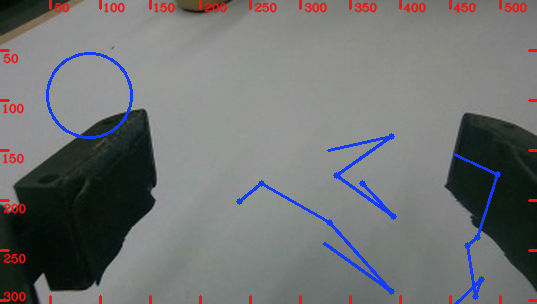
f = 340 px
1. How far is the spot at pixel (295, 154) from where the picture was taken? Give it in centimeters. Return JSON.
{"value_cm": 17.0}
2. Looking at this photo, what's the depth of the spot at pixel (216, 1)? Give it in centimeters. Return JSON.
{"value_cm": 29.5}
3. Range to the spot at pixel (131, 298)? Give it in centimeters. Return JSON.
{"value_cm": 13.5}
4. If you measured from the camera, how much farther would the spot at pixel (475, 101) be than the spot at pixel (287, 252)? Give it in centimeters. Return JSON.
{"value_cm": 3.5}
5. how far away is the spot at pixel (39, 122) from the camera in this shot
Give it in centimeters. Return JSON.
{"value_cm": 23.6}
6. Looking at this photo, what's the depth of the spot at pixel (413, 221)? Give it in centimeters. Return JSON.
{"value_cm": 13.3}
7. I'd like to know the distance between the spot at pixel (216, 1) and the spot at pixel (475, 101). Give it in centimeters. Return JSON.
{"value_cm": 22.6}
